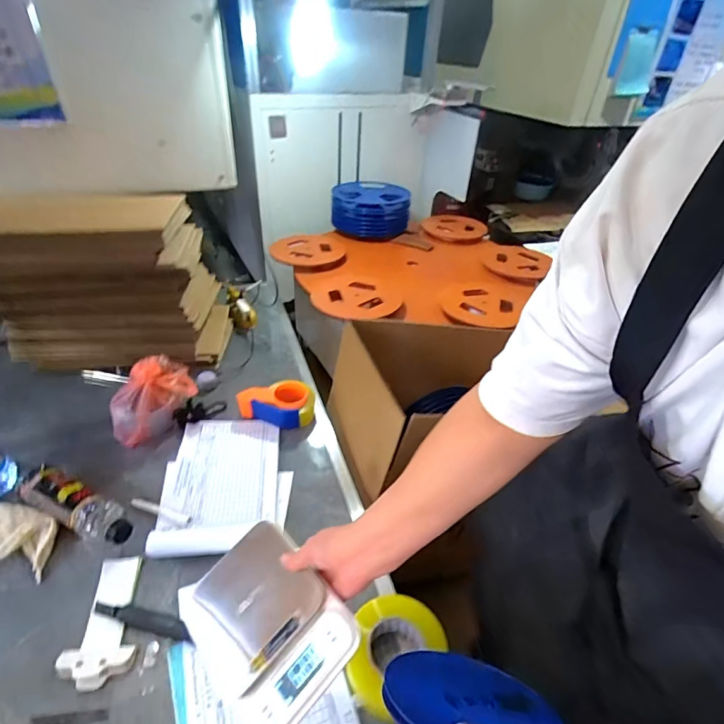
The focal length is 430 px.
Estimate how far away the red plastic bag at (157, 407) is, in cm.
92.5
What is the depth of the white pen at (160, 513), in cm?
78.1
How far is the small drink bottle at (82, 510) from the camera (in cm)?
75.0
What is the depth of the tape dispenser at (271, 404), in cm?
98.7
